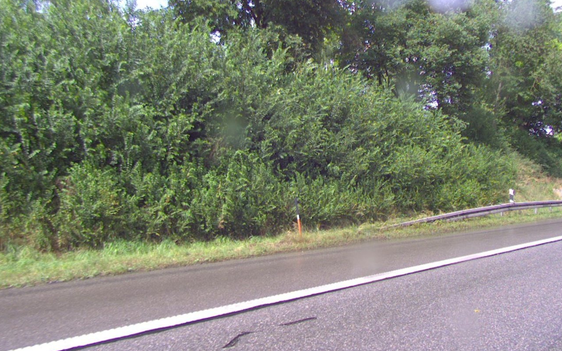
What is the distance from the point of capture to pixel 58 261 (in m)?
8.54

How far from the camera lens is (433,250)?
31.9 ft

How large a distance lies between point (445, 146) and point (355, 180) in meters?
8.12

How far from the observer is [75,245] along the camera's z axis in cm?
970

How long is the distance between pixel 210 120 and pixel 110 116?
3217 millimetres

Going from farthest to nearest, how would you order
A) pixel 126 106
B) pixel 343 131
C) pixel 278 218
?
pixel 343 131 > pixel 278 218 > pixel 126 106

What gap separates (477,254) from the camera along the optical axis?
9.20 m

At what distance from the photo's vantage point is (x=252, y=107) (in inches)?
575

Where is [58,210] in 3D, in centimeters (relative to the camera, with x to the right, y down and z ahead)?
(-505, 76, 981)

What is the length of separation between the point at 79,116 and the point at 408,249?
8741 millimetres

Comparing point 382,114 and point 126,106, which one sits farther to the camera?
point 382,114

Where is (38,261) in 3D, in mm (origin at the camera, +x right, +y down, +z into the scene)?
(-4227, 1453, 7542)

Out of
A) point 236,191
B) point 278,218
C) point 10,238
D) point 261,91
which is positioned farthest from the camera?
point 261,91

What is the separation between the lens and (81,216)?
32.5ft

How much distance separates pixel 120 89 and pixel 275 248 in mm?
6428

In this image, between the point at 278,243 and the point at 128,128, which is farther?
the point at 128,128

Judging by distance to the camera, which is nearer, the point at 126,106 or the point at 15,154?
the point at 15,154

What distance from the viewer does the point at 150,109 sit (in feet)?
36.8

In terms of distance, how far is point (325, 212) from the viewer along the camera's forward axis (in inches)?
582

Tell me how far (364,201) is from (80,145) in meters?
9.83

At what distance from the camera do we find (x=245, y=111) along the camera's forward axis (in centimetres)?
1422

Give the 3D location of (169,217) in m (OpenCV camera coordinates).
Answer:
(-2.87, 1.03, 11.13)

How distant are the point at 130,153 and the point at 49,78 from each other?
8.16 ft
